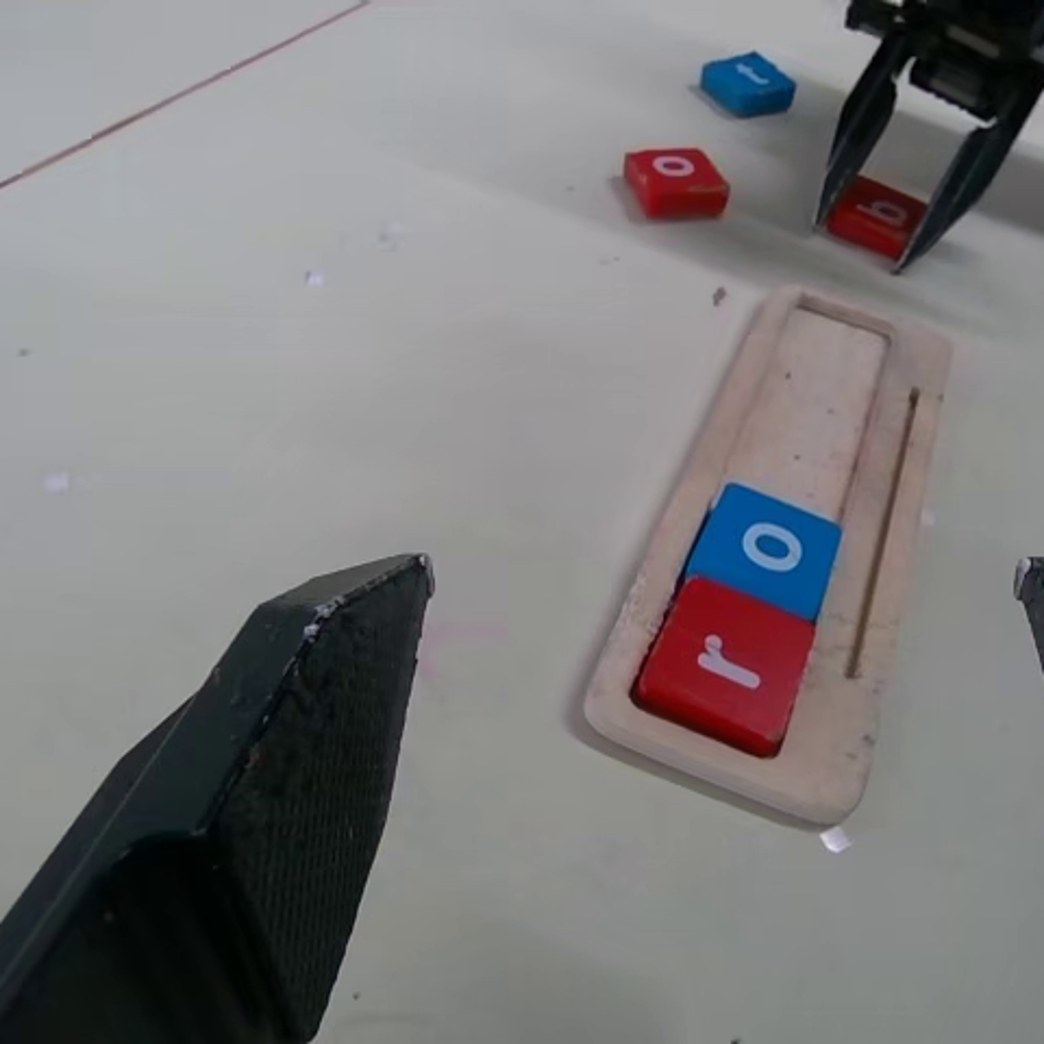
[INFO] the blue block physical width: 0.04m
